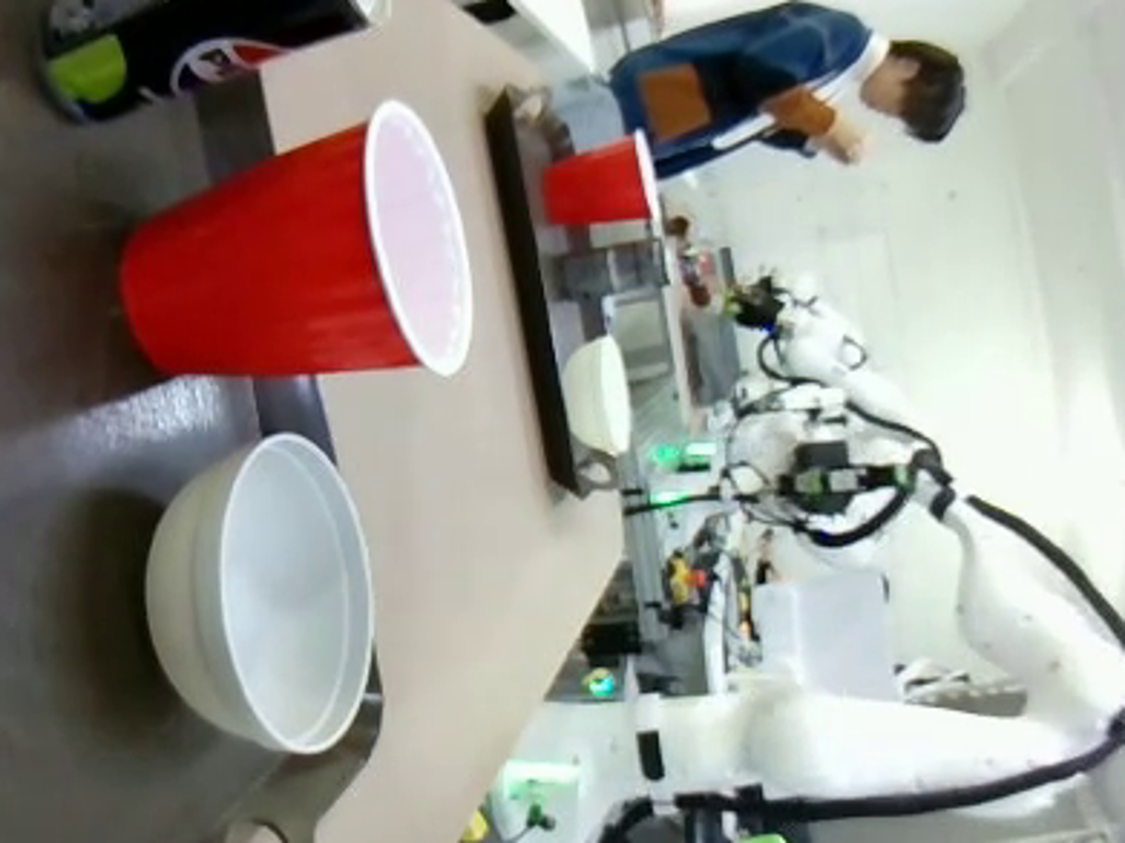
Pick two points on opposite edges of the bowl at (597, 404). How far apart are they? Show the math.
Actual size ≈ 10.9 cm
Edges: (587, 343), (606, 454)
Size in the image = √((606 − 587)² + (454 − 343)²) = 113 px
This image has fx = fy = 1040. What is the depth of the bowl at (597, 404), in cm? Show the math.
Distance from the camera = focal length × actual size / size in the image = 1040 × 10.9 / 113 = 100.3 cm
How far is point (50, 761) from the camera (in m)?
0.30
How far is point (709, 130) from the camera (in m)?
2.15
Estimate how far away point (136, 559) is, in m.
0.36
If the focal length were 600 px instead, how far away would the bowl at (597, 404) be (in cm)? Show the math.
Distance from the camera = focal length × actual size / size in the image = 600 × 10.9 / 113 = 57.9 cm
